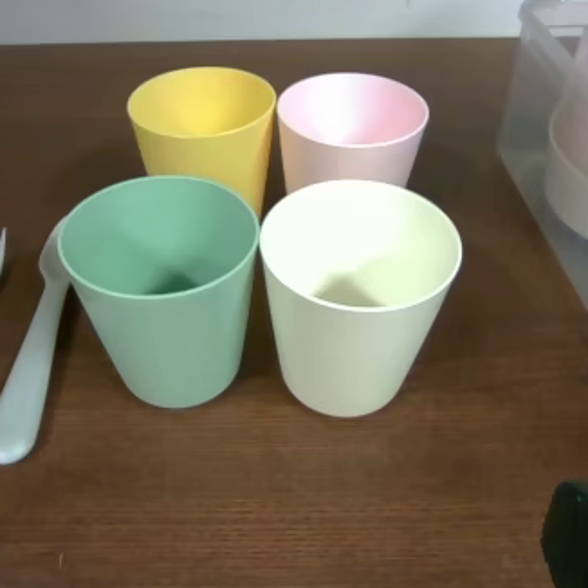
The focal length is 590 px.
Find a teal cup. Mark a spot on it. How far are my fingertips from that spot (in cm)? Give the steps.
Where the fingertips would meet: at (267, 516), depth ≈ 9.5 cm
Teal cup: at (159, 235), depth ≈ 27.0 cm
Forward = object depth - fingertip depth = 27.0 - 9.5 = 17.5 cm
Right of the fingertips ≈ -5.2 cm
Down from the fingertips ≈ -6.8 cm
Straight-line distance = √(forward² + right² + down²) = √(17.5² + (-5.2)² + (-6.8)²) = 19.5 cm
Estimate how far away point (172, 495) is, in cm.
24.3
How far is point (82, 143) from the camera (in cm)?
43.8
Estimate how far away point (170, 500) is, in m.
0.241
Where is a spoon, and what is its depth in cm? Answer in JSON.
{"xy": [11, 431], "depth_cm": 25.4}
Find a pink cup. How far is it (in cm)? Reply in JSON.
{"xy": [352, 116], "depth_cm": 33.2}
